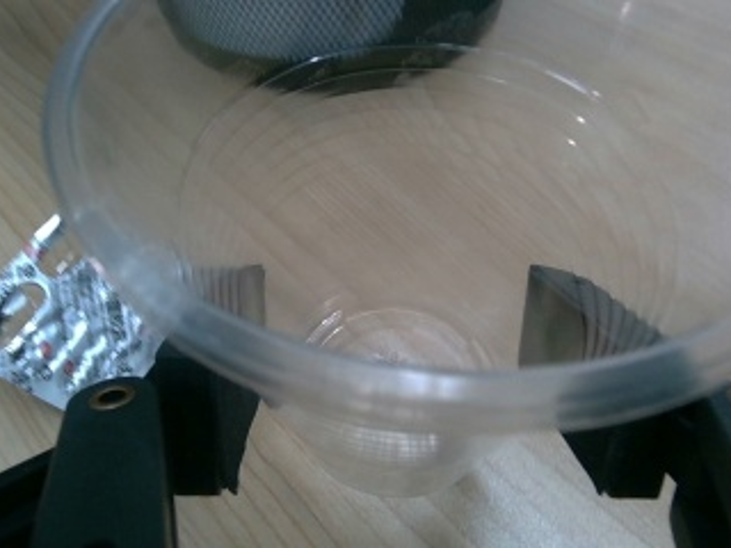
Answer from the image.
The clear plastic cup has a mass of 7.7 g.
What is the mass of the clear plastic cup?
The clear plastic cup has a mass of 7.7 g.
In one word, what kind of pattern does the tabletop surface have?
Woodgrain
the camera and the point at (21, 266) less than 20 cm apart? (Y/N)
Y
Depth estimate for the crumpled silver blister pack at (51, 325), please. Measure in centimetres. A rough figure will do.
15
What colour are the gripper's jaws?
Black
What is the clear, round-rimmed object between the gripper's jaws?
It is a clear plastic cup.
